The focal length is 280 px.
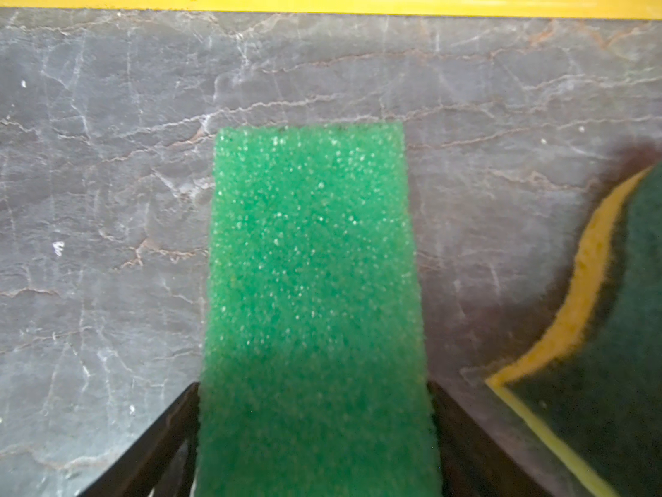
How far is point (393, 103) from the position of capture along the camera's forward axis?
0.13 m

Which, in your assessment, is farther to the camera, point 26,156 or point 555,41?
point 555,41

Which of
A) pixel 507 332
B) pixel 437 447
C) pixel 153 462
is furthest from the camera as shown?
pixel 507 332

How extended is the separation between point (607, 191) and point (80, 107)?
23.0 cm

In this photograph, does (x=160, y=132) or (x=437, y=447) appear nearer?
(x=437, y=447)

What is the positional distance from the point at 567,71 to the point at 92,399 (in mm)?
234

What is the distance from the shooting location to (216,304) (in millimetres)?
101

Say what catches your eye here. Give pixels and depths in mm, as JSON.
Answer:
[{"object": "table", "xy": [67, 215], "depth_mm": 106}, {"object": "green sponge", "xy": [310, 236], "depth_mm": 101}]

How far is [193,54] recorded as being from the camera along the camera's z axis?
0.12 m

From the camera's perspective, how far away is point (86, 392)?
94 mm

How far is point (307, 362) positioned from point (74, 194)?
0.12 meters

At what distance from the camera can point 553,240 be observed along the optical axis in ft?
0.39

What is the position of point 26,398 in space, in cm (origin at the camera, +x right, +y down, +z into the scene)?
(-11.0, 5.0, 9.2)

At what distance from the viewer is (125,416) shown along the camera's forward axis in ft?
0.31

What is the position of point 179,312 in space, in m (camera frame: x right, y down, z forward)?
(-0.058, 0.022, 0.102)

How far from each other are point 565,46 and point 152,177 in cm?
19.7

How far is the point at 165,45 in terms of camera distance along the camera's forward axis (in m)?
0.12

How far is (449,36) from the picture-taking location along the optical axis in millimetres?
136
